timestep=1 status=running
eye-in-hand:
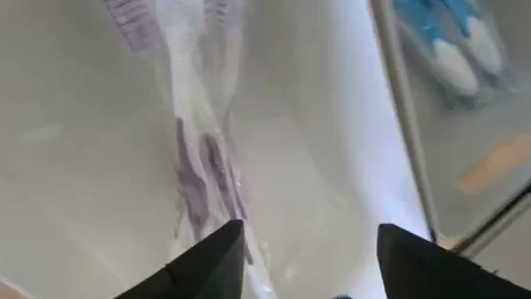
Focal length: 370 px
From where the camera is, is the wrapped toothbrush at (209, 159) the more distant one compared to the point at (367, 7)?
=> yes
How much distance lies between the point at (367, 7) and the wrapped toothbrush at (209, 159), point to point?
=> 10.5 centimeters
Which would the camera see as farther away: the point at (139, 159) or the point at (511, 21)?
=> the point at (511, 21)
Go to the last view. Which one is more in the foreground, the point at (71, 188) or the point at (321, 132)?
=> the point at (71, 188)
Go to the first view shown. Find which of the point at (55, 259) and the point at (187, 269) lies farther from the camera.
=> the point at (55, 259)
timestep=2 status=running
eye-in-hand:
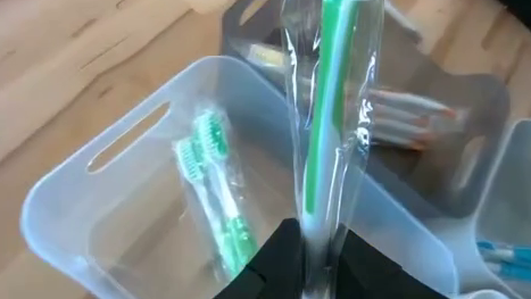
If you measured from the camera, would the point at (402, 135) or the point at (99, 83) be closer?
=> the point at (99, 83)
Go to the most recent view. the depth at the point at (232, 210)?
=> 21.9 centimeters
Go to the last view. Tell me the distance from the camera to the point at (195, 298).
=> 23.1 centimeters
